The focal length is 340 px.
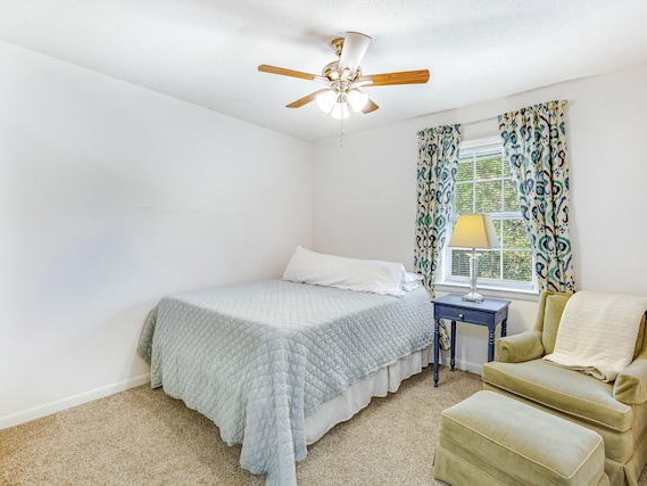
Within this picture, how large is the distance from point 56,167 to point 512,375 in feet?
10.5

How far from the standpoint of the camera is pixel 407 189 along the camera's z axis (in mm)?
3461

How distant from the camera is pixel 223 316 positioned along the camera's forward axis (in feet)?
6.96

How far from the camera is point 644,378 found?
1.72 m

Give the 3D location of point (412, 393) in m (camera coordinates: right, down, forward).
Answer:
(0.68, 1.16, 2.67)

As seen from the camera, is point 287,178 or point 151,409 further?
point 287,178

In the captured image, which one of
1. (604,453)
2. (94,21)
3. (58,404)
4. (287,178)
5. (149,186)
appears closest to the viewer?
(604,453)

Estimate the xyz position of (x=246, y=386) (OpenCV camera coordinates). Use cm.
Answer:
(-40, 74, 175)

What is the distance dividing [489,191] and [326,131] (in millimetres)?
1807

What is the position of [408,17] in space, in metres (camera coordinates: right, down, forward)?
(0.45, -1.19, 1.82)

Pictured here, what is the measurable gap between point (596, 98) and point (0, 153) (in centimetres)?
398

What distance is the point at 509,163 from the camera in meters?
2.80

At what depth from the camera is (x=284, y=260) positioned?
156 inches

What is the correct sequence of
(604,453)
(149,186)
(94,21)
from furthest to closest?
(149,186)
(94,21)
(604,453)

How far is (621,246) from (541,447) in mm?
1741

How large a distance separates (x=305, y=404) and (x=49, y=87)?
2621 millimetres

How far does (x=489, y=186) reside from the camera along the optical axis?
3.08 meters

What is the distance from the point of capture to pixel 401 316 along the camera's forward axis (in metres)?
2.73

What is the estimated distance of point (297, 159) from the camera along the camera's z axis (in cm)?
410

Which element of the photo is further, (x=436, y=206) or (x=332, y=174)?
(x=332, y=174)

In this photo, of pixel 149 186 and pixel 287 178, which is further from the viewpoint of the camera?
pixel 287 178

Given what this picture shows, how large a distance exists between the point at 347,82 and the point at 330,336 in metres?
1.57

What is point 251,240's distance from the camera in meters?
3.59
